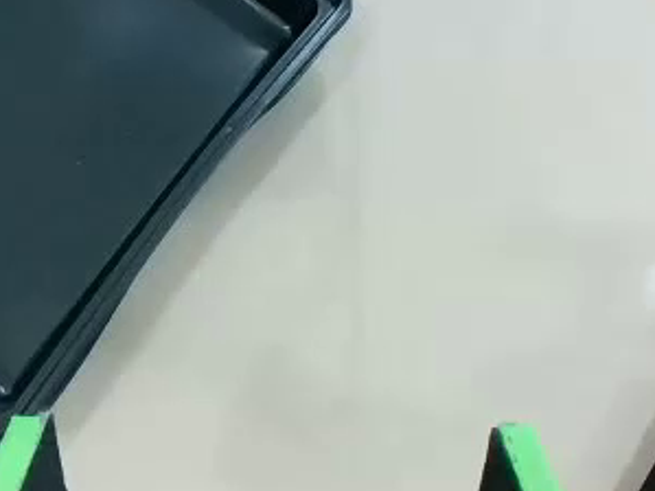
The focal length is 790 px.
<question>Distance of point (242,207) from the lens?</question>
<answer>That's 0.268m.</answer>
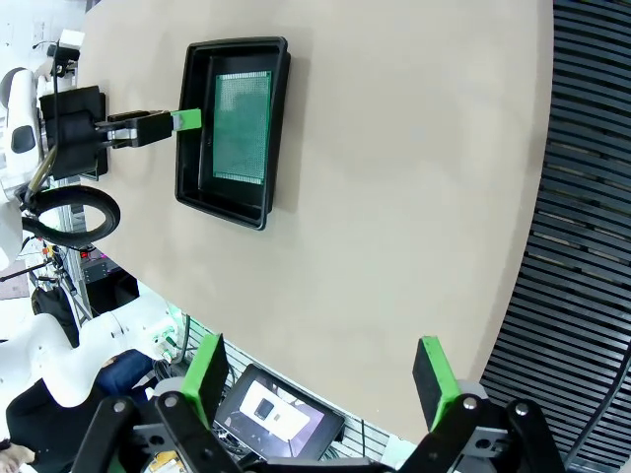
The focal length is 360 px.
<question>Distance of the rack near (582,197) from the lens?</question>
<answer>That's 0.183m.</answer>
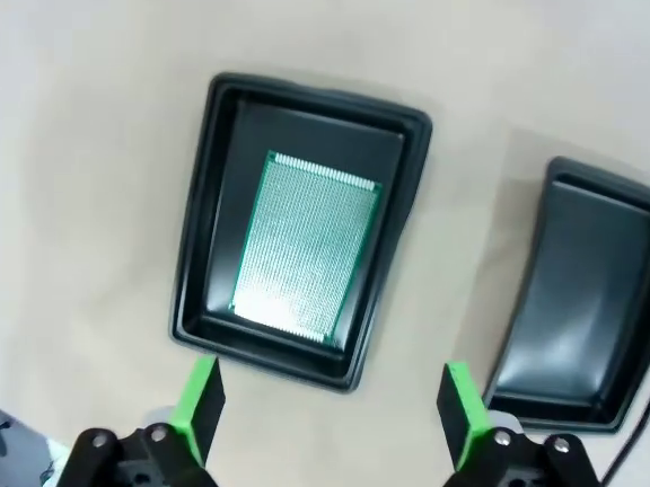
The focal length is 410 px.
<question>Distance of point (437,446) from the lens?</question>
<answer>That's 0.293m.</answer>
